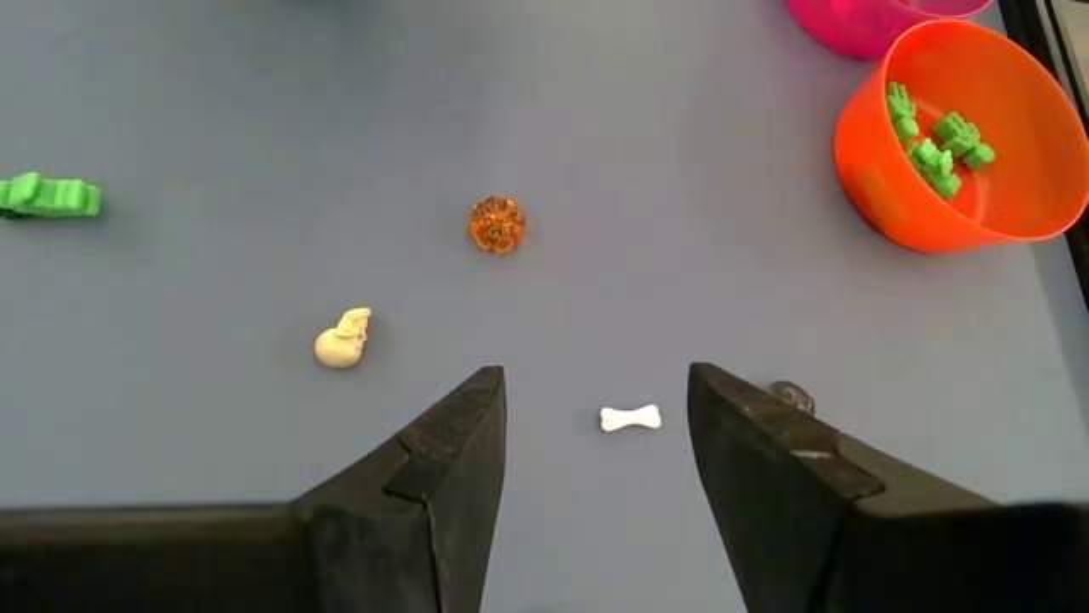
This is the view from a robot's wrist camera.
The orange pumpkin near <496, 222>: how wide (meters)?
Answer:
Roughly 0.023 m.
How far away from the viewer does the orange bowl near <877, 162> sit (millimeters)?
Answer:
Roughly 257 mm.
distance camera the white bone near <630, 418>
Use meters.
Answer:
Roughly 0.222 m.
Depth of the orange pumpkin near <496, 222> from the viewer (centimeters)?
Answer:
Roughly 22.8 cm.
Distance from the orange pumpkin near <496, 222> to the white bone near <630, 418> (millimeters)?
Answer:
Roughly 96 mm.
